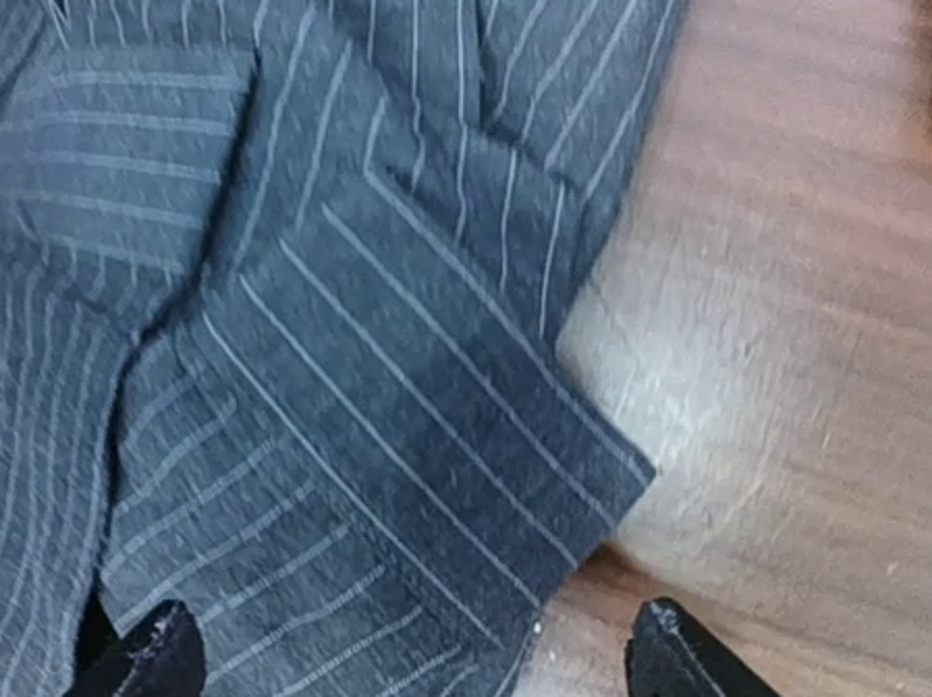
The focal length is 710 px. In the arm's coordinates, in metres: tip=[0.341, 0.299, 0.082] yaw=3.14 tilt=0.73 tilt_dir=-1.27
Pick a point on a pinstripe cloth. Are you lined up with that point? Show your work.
Pinstripe cloth: pixel (262, 200)
Spot straight below the gripper: (471, 595)
Offset right in the image ≈ -0.044 m
Offset up in the image ≈ 0.088 m
Image right, in the arm's axes = (cos(yaw), sin(yaw)) = (cos(3.14), sin(3.14)) = (-1.000, 0.002)
Image up, in the arm's axes = (-sin(yaw), cos(yaw)) = (-0.002, -1.000)
Move = offset right * image right + offset up * image up = -0.044 * (-1.000, 0.002) + 0.088 * (-0.002, -1.000) = (0.044, -0.088) m
Target = tip + move = (0.341, 0.299) + (0.044, -0.088) = (0.385, 0.211) m
Distance to move = sqrt(0.044^2 + (-0.088)^2) = 0.098 m
Lined up (within 0.02 m)? 0.098 >= 0.02, so no
